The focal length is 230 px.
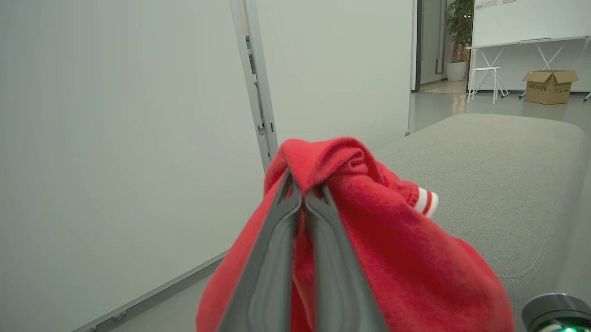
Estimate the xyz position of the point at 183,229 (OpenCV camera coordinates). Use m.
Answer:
(-0.364, 0.231, 0.730)

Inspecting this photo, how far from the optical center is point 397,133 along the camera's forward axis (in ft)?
4.403

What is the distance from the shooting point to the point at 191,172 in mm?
708

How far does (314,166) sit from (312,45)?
2.940 ft

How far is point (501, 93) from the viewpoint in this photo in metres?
2.922

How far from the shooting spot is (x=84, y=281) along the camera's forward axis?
1.940ft

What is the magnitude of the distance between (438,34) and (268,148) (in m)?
4.909

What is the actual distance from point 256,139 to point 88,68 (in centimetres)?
48.9

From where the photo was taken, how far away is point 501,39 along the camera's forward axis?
2676mm

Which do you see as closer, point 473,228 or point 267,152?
point 473,228

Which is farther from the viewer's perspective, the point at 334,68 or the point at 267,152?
the point at 334,68

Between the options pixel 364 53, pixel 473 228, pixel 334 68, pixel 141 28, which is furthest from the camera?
pixel 364 53

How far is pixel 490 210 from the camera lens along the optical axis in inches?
17.34

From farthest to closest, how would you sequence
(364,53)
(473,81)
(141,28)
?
(473,81), (364,53), (141,28)

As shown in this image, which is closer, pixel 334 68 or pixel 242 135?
pixel 242 135

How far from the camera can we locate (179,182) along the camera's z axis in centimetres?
69.3

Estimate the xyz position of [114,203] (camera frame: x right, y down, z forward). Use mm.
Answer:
(-494, 122, 602)

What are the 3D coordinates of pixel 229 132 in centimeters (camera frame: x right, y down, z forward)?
(-21.9, -8.9, 75.6)

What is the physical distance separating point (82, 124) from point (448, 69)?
558.6 cm

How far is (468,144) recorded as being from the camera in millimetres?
728

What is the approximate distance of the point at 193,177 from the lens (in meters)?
0.715

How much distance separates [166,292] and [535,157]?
1.240m

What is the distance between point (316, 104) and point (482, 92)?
3494 mm
